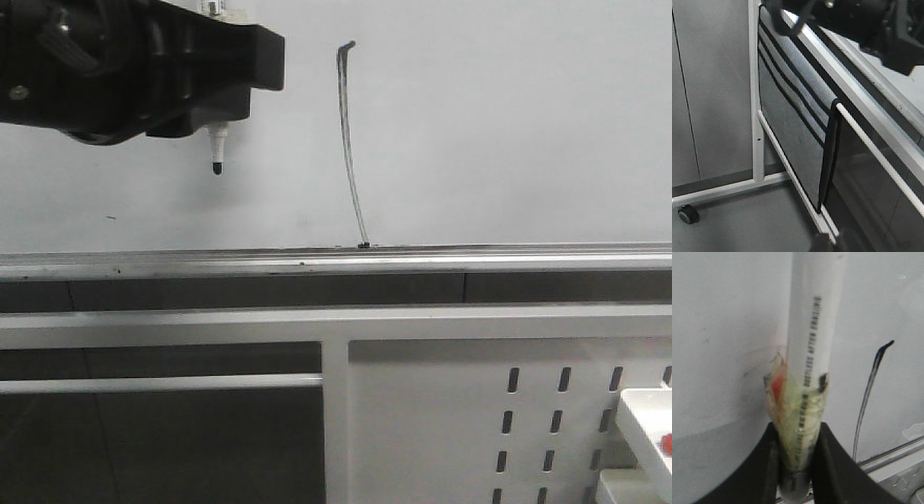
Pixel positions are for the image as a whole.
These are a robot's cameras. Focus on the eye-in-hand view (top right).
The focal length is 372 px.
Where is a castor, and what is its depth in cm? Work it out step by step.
Position in the image: (687, 214)
Edge pixels: (681, 207), (696, 222)
Apparent span = √((696 − 681)² + (222 − 207)²) = 21 px
True span ≈ 7.1 cm
Distance from the camera = focal length × true span ÷ apparent span = 372 × 7.1 ÷ 21 = 125.8 cm
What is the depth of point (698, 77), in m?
0.97
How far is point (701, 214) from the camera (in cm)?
125.6
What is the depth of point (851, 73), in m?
0.56
